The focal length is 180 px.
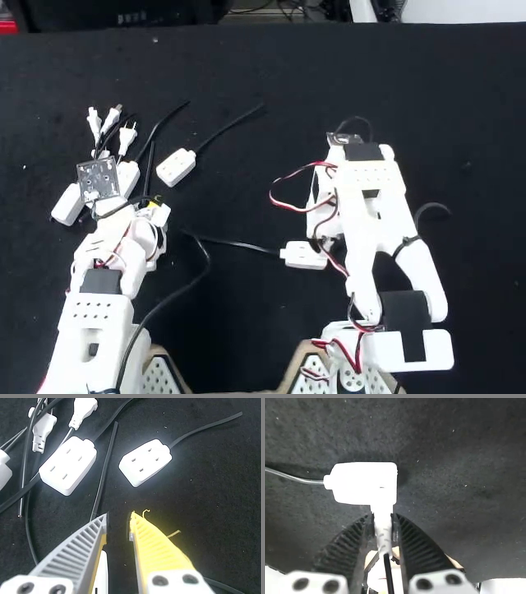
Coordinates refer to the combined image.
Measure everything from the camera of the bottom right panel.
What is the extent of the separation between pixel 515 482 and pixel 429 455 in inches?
3.05

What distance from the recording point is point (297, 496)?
171 millimetres

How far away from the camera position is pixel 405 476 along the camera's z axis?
153mm

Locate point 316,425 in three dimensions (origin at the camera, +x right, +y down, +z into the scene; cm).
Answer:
(-5.3, -4.6, 12.7)

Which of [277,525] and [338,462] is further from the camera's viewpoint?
[277,525]

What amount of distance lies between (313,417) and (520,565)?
28.1cm

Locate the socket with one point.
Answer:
[363,483]

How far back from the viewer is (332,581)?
0.075 meters

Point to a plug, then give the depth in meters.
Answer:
(383, 535), 0.125 meters

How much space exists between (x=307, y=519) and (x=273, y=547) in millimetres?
80

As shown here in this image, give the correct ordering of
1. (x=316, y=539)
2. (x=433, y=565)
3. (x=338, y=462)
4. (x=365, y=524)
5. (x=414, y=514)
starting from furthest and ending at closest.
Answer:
1. (x=316, y=539)
2. (x=414, y=514)
3. (x=338, y=462)
4. (x=365, y=524)
5. (x=433, y=565)

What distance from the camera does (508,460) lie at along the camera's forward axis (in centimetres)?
14.0

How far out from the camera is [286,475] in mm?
149

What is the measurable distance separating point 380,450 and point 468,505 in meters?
0.096

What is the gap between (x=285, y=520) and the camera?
19.4 cm

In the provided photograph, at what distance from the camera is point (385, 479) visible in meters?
0.133

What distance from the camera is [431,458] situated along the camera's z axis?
0.141m

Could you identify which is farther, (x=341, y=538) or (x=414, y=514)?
(x=414, y=514)

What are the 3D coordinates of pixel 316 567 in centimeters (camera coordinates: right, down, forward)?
(-3.4, 3.3, 8.3)
